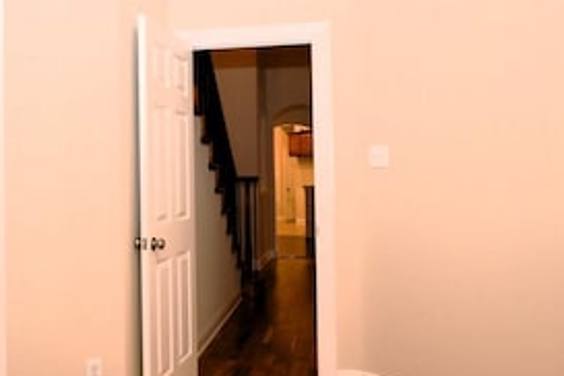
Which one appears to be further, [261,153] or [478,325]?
[261,153]

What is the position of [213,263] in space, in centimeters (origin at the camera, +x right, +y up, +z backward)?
(-59, -61, -447)

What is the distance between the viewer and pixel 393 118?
3.13 meters

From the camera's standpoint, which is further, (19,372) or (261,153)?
(261,153)

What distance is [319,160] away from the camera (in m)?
3.32

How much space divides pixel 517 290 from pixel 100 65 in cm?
220

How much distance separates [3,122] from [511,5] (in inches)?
92.5

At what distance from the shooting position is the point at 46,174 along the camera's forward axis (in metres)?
2.31

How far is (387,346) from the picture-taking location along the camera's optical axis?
10.5 ft

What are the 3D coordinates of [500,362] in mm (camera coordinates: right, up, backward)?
(989, -807, -2752)

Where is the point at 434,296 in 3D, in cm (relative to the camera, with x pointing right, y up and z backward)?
(76, -55, -299)

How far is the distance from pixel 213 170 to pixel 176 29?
159 cm

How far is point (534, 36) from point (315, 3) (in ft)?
4.00

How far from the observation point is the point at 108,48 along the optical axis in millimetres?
2488

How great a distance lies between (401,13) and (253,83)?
4.41 meters

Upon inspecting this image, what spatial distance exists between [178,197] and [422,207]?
4.33 ft

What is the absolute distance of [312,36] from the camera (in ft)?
10.6

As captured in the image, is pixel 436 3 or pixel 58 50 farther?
pixel 436 3

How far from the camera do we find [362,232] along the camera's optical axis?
3277 mm

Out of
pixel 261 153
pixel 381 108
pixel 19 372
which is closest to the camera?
pixel 19 372

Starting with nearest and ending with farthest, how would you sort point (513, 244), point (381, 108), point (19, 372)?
point (19, 372) → point (513, 244) → point (381, 108)

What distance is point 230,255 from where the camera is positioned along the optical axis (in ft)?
17.1

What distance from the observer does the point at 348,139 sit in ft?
10.8
